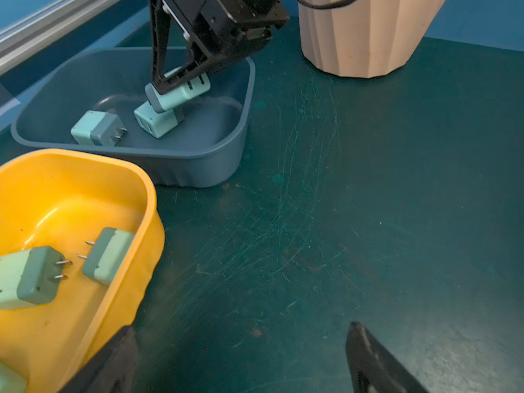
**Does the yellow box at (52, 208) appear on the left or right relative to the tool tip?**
left

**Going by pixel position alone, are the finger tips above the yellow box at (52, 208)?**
no

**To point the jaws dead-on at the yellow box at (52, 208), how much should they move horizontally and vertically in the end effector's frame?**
0.185m to the left, 0.058m down

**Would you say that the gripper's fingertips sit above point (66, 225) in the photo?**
no

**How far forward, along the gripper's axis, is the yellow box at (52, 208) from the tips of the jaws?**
0.153m

